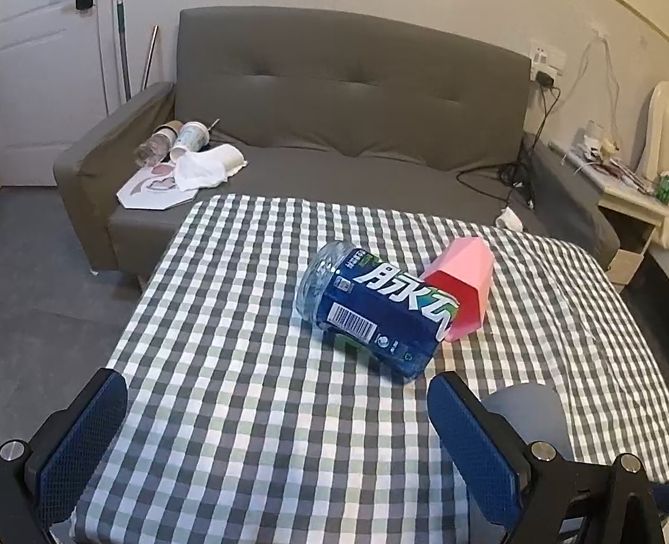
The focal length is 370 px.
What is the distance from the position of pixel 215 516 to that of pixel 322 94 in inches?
43.36

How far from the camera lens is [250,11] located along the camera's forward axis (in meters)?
0.893

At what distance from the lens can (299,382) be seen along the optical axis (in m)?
0.259

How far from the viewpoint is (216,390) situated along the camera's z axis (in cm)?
23.9

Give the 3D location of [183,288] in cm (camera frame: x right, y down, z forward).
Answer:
(-13.5, 1.5, 31.0)

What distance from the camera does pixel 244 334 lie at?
0.284 metres

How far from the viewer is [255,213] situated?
41.9 centimetres

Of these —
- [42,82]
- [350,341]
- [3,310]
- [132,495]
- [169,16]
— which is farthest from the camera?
[42,82]

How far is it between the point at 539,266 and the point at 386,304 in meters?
0.280

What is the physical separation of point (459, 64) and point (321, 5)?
47.3 cm

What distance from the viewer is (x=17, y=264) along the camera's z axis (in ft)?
3.102

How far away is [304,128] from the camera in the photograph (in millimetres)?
1081

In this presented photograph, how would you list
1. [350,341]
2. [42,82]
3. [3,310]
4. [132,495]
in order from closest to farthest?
[132,495] < [350,341] < [3,310] < [42,82]

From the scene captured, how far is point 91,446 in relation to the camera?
0.071m

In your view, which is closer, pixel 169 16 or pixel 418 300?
pixel 418 300

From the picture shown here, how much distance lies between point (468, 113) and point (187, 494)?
3.972 feet

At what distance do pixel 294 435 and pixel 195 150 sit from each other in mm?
917

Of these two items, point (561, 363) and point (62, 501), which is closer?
point (62, 501)

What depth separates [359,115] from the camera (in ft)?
3.497

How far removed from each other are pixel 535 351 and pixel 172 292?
0.347m

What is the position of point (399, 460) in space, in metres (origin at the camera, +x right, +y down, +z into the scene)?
(0.047, 0.124, 0.221)

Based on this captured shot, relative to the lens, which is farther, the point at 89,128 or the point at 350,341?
the point at 89,128

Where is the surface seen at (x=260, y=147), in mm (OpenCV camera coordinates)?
(-225, -393, 1092)
